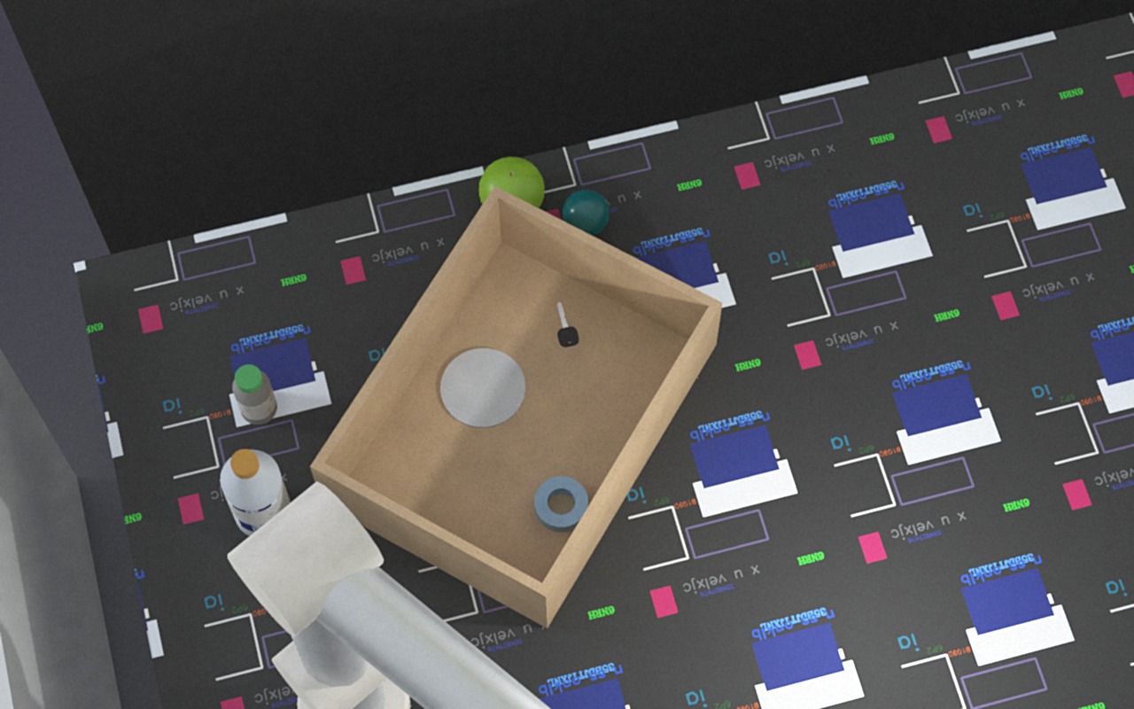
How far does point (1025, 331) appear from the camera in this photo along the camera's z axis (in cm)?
264.1

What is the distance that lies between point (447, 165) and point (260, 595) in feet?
4.914

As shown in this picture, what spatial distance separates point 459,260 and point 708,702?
1.886ft

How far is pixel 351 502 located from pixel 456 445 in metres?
0.161

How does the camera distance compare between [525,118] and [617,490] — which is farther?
[525,118]

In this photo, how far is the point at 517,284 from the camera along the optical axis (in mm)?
2663

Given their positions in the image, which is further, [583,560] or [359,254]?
[359,254]

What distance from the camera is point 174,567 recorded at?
99.51 inches

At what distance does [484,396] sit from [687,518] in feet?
0.914

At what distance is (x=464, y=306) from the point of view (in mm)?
2652

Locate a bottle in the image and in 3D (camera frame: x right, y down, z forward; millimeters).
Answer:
(254,395), at (-355, 47, 2530)

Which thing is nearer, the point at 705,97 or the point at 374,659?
the point at 374,659

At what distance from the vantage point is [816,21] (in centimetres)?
324.4

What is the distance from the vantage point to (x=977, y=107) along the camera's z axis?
9.058 feet

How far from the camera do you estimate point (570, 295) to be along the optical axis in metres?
2.658

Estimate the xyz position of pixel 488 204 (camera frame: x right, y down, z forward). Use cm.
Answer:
(-9.1, -17.4, 257.5)

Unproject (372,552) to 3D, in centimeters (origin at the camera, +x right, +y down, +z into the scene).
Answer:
(-16.9, 17.2, 192.9)

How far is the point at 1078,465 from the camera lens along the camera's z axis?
2574 mm
